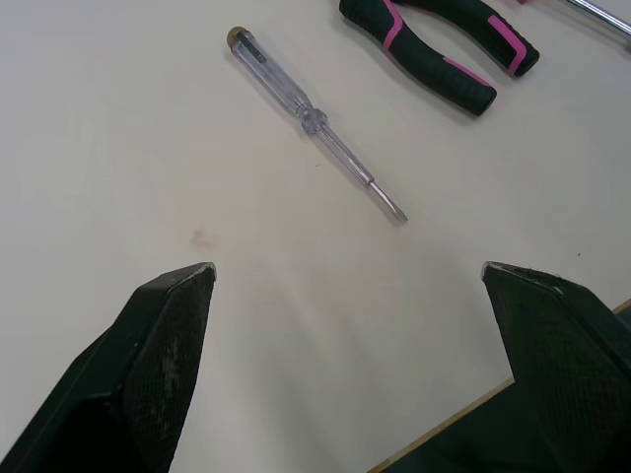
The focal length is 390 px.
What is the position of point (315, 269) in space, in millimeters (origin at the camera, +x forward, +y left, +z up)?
(179, 1, -16)

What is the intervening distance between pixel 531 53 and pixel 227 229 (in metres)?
0.168

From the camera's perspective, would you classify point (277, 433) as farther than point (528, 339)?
Yes

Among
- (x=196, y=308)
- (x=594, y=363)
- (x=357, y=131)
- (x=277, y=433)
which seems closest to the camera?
(x=594, y=363)

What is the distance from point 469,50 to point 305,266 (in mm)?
146

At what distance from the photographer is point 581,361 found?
0.212ft

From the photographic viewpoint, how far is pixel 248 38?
0.202 metres

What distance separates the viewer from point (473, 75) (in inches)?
7.34

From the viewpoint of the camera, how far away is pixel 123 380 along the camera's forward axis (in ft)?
0.184

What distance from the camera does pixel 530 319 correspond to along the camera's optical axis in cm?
7.9

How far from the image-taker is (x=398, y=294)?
17.4cm

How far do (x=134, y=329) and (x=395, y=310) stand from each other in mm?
128

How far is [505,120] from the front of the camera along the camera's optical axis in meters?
0.196

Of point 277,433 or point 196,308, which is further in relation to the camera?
point 277,433

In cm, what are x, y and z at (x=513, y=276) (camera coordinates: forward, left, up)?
(8.7, -4.4, -0.9)

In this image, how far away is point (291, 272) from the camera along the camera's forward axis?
0.179 metres

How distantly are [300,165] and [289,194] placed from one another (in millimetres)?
16

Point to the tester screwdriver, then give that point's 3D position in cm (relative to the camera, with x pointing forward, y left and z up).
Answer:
(315, 122), at (19.2, 0.1, 5.6)
